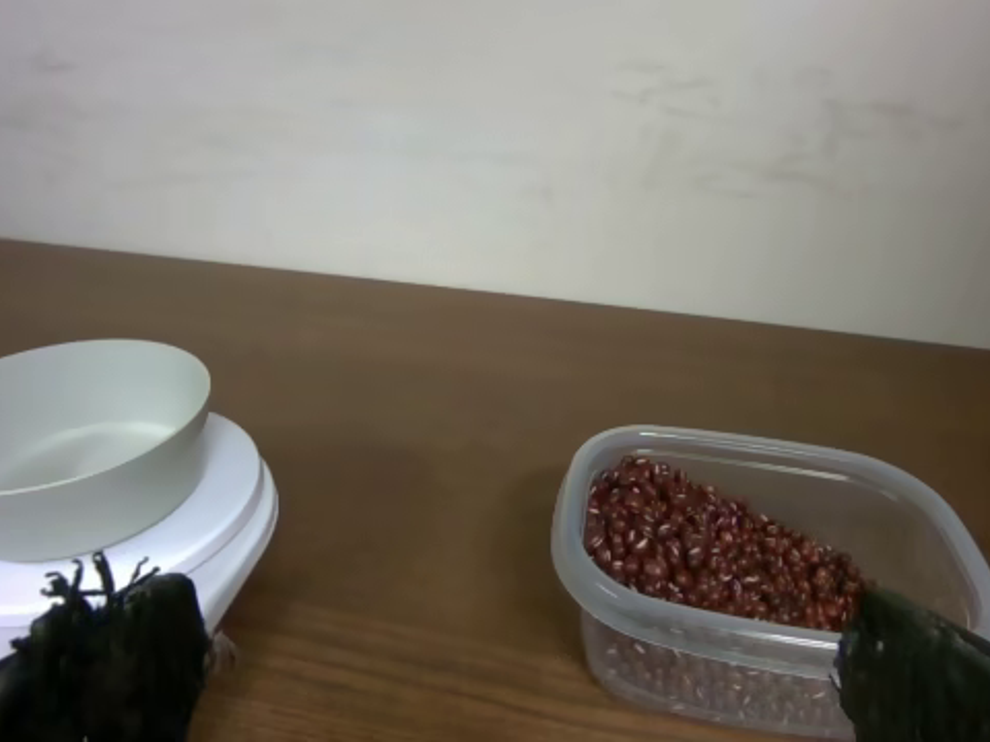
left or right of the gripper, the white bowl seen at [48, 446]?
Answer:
left
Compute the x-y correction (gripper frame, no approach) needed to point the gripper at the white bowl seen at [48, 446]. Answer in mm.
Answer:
left 239 millimetres, down 98 millimetres
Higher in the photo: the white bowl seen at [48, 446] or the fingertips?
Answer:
the white bowl seen at [48, 446]
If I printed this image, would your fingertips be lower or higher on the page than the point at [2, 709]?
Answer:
higher
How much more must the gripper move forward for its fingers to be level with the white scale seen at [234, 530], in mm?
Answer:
169 millimetres
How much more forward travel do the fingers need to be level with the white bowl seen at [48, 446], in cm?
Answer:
20.6 centimetres
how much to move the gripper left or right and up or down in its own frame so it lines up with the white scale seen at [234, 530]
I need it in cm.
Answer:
left 13.5 centimetres, down 11.9 centimetres
